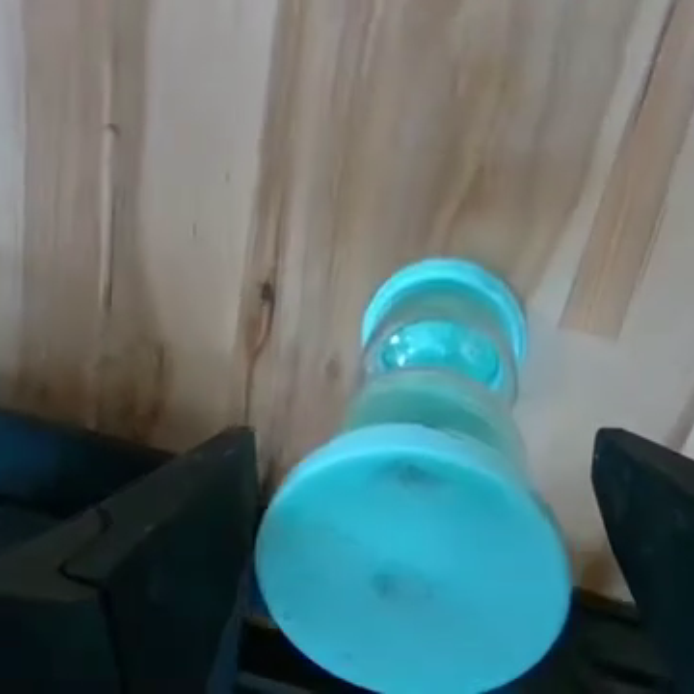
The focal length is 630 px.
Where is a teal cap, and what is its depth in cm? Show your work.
Location: (413, 567)
Opposite edges: (257, 558), (565, 558)
Span in the image = 565 - 257 = 308 px
Physical span: about 4.1 cm
Depth = focal length * physical span / span in the image = 630 * 4.1 / 308 = 8.4 cm
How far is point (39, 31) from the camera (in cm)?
16.2
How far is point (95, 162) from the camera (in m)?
0.173
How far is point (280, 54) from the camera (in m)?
0.154
